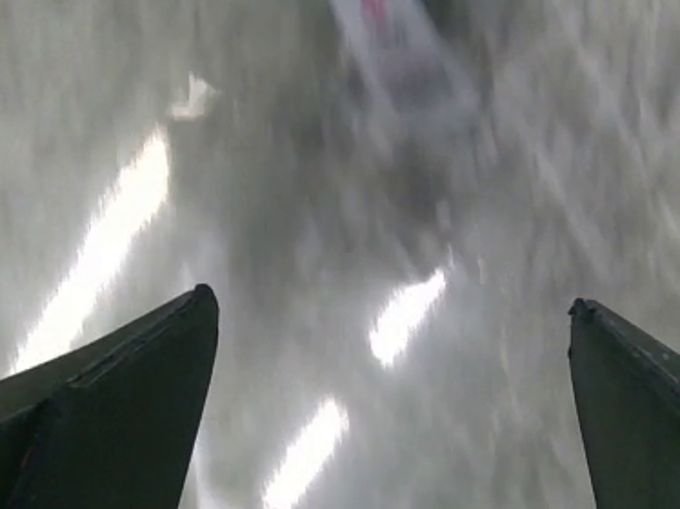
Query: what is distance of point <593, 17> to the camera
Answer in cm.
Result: 21.0 centimetres
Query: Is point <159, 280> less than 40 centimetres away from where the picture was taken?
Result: Yep
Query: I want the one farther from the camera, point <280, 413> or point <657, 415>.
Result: Point <280, 413>
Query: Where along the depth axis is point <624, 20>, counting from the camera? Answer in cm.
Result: 21.0 centimetres
